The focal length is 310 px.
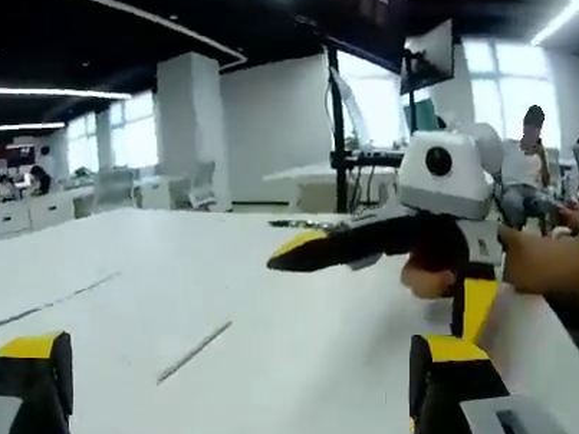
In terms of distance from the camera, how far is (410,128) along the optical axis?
181.2 centimetres

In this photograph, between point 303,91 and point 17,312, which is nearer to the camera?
point 17,312

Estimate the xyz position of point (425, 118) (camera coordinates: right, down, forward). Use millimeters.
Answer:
(824, -563, 1606)

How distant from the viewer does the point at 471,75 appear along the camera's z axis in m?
3.663

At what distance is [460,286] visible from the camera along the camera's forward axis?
0.502 ft

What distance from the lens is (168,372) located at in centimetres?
21.0

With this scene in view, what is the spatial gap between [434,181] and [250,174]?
505.9 cm

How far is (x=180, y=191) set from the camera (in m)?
3.442

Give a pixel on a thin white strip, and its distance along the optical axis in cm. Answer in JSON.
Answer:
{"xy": [194, 351], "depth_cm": 24.2}

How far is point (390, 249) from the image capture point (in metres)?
0.236

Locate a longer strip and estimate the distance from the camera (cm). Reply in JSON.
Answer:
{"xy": [39, 306], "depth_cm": 29.4}

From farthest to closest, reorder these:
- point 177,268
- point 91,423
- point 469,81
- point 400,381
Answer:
1. point 469,81
2. point 177,268
3. point 400,381
4. point 91,423

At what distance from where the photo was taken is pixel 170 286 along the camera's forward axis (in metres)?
0.389

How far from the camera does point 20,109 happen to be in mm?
3872

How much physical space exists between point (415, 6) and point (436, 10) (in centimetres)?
27.4

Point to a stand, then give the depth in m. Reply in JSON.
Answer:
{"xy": [338, 134], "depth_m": 0.989}

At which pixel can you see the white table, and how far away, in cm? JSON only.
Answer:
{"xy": [341, 393], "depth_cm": 19.2}

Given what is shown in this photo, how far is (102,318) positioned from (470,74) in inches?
200.14

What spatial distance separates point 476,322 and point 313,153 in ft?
15.692

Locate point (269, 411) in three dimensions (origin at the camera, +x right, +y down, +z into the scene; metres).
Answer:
(-0.008, 0.132, 0.177)

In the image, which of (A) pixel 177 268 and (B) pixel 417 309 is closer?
(B) pixel 417 309
